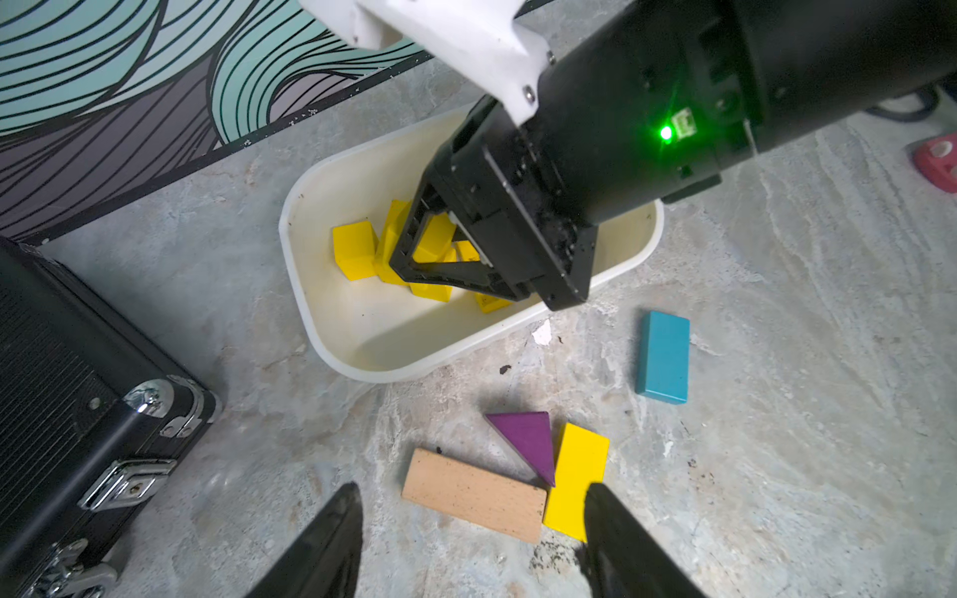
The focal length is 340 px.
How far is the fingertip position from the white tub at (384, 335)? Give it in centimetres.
About 18.3cm.
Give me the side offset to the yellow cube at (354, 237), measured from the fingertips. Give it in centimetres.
9.1cm left.
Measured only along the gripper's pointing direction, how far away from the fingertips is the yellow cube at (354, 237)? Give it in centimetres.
About 19.0cm.
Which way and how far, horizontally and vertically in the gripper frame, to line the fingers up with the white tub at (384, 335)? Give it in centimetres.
6.9cm left, then 5.0cm down.
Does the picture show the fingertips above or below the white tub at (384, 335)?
Below.
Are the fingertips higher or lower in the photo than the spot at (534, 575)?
Higher.
